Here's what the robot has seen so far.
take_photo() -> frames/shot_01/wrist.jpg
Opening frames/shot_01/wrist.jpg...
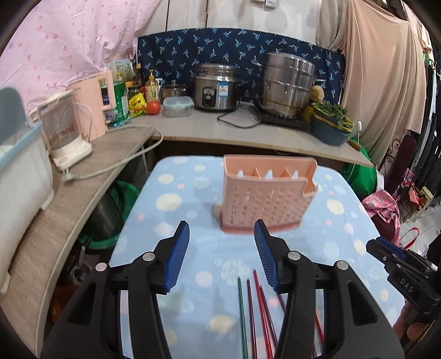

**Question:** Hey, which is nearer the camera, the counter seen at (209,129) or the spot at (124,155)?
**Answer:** The spot at (124,155)

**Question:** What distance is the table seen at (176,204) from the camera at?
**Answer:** 0.391 meters

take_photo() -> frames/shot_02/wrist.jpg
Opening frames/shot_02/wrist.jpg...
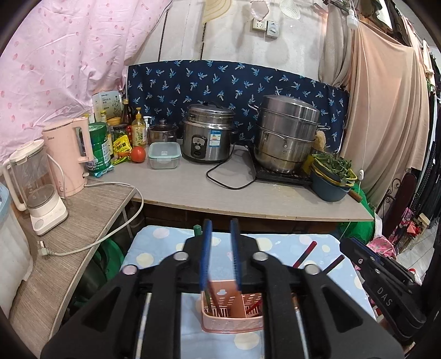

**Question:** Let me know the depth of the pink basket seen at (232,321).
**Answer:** 0.176 meters

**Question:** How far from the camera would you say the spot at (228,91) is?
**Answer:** 0.883 meters

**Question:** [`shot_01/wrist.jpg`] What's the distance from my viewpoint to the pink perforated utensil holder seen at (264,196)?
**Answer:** 0.274 meters

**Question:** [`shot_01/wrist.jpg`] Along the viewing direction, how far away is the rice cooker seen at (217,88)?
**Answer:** 0.750 meters

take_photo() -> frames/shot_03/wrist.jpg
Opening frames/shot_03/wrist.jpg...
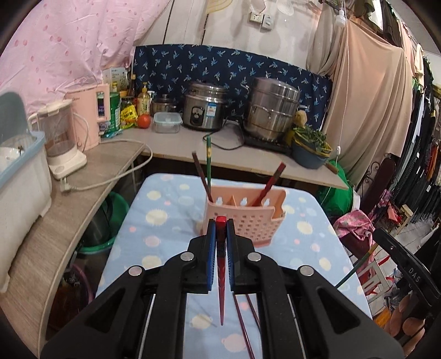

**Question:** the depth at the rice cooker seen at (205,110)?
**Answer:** 0.836 meters

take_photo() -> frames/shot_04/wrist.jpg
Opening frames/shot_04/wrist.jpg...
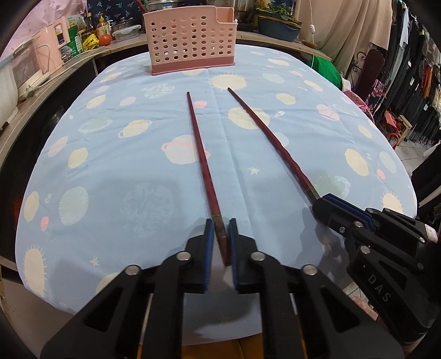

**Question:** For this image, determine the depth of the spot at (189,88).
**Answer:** 0.247 meters

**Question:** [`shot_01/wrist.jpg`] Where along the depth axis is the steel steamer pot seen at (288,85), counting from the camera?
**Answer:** 0.640 meters

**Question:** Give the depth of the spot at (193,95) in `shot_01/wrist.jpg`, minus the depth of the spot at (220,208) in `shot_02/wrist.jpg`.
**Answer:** 0.529 meters

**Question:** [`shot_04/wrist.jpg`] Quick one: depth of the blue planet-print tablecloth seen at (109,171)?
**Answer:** 0.152 meters

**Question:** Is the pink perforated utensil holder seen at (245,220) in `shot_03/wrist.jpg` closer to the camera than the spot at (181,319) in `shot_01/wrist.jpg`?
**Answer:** No

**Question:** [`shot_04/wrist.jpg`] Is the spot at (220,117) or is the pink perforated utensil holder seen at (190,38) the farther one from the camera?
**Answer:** The pink perforated utensil holder seen at (190,38)

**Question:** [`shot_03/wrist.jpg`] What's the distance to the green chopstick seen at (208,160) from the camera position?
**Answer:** 0.331 meters

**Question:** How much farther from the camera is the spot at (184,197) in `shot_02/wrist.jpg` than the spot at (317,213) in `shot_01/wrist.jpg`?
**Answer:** 0.180 meters

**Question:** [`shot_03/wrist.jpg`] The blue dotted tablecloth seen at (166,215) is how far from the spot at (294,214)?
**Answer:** 0.421 meters

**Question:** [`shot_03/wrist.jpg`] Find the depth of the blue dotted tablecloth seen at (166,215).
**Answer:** 0.447 meters

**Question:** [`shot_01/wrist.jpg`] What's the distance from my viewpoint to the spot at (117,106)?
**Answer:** 0.595 meters

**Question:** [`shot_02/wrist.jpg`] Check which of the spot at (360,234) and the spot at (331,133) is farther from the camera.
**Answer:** The spot at (331,133)

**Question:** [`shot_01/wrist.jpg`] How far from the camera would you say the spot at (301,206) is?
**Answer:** 0.309 meters

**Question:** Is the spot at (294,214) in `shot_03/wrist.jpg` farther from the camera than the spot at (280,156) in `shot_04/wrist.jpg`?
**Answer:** Yes

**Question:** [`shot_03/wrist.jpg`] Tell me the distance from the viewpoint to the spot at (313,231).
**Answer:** 0.481 meters

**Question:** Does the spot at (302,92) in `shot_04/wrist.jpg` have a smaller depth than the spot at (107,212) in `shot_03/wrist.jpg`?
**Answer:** Yes

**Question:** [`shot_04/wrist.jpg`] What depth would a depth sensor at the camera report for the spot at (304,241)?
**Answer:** 0.122 meters

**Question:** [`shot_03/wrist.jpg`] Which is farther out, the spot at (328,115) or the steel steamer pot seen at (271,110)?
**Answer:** The spot at (328,115)

